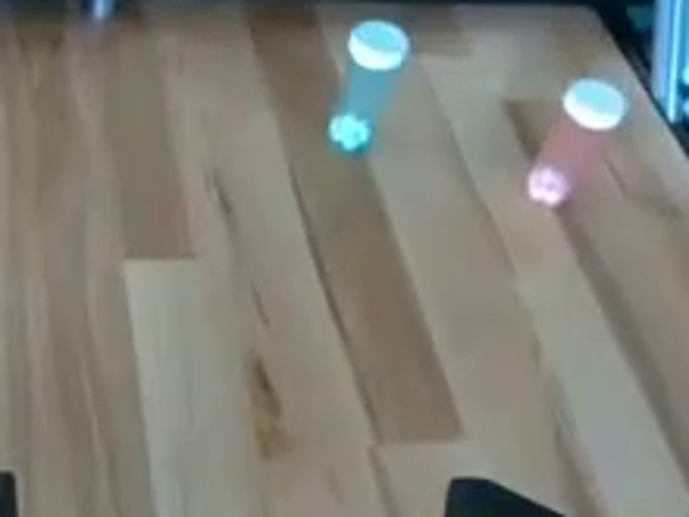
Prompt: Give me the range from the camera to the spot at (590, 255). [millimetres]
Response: 527 millimetres

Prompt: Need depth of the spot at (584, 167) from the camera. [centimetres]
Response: 53.7 centimetres

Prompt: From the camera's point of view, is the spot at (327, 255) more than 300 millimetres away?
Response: yes

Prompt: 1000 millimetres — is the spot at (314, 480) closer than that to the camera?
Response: yes

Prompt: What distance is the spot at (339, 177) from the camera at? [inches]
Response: 20.6 inches

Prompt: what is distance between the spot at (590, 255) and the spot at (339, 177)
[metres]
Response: 0.128 metres

